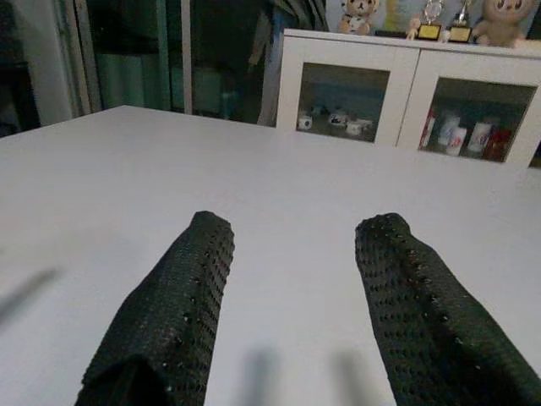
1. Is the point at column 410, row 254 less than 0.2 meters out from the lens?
yes
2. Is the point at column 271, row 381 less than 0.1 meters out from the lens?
no
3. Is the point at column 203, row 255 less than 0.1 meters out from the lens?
yes
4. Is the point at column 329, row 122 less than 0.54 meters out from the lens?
no
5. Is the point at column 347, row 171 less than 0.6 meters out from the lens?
yes
